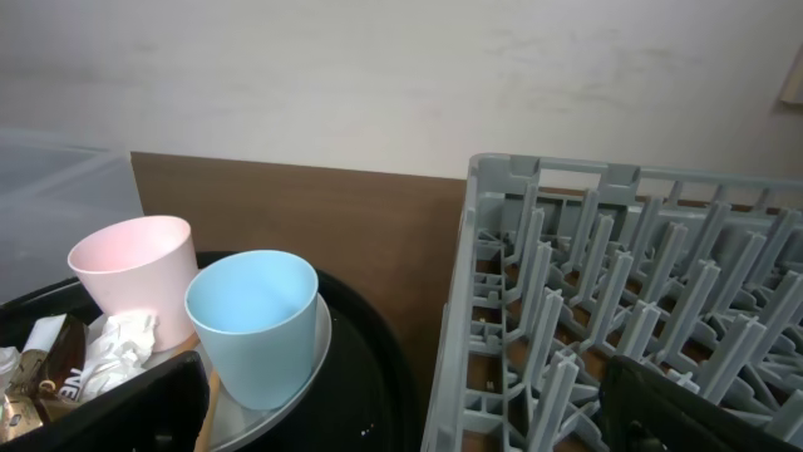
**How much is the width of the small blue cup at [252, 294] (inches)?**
I'd estimate 2.5 in.

